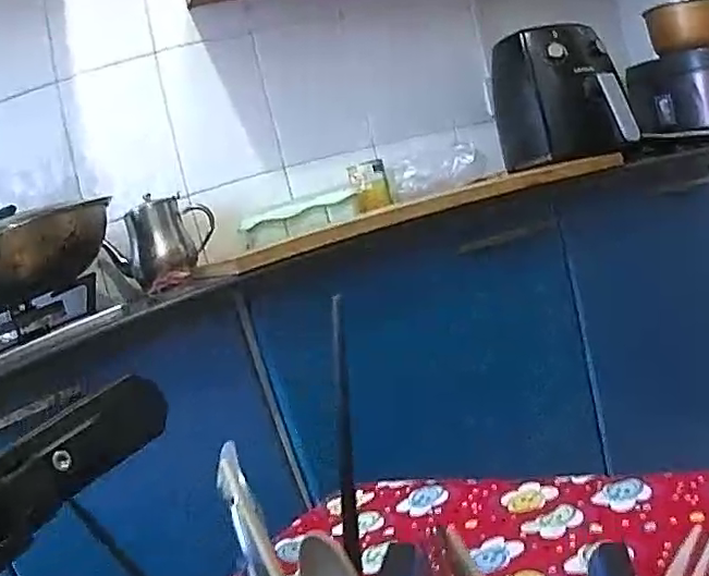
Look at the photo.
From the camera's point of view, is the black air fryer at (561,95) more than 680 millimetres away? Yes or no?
Yes.
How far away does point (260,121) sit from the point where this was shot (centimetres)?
129.5
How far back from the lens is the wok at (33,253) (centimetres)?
83.4
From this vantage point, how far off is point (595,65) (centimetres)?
116.8
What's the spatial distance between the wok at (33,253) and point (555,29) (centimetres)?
97.3
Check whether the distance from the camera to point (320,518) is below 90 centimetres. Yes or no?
Yes.
